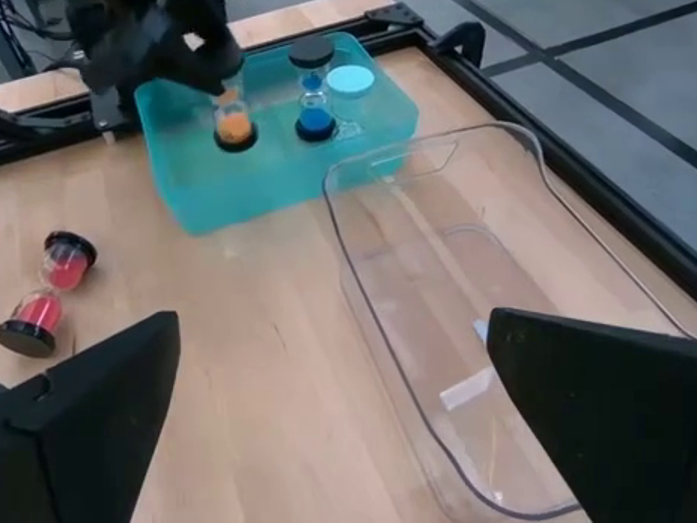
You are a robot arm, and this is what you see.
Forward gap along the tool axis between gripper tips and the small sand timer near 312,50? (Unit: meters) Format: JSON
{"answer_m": 0.426}

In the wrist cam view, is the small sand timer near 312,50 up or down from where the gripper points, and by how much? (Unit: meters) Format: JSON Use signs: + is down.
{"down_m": -0.069}

